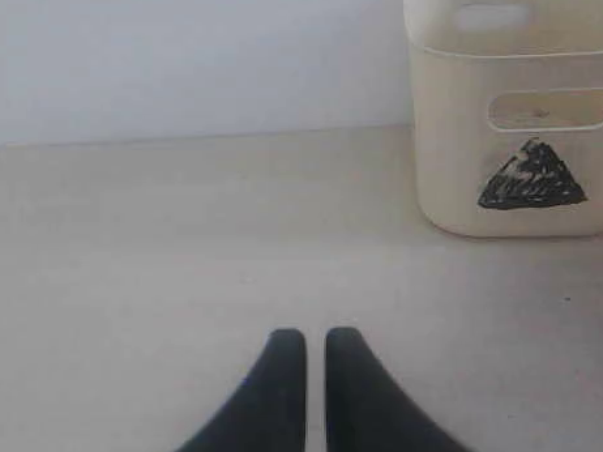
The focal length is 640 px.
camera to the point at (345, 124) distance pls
686 mm.
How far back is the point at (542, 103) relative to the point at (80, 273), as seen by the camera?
111 mm.
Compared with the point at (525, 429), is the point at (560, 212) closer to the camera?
No.
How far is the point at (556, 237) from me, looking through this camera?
482 mm.
